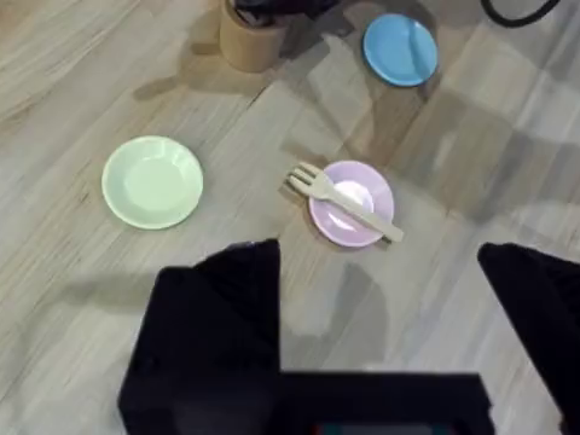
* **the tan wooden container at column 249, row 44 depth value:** 14.6 inches
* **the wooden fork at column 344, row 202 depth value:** 15.1 inches
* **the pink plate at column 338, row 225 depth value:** 15.3 inches
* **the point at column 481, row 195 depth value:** 17.2 inches
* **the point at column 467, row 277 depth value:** 16.3 inches
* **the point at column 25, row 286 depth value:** 12.9 inches
